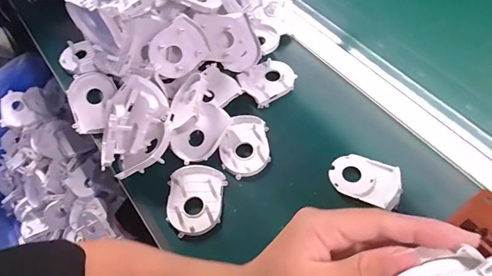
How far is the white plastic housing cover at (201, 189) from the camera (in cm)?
42.2
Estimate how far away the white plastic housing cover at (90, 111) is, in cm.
48.5
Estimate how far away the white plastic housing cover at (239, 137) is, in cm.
45.9
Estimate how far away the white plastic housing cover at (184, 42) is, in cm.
47.3
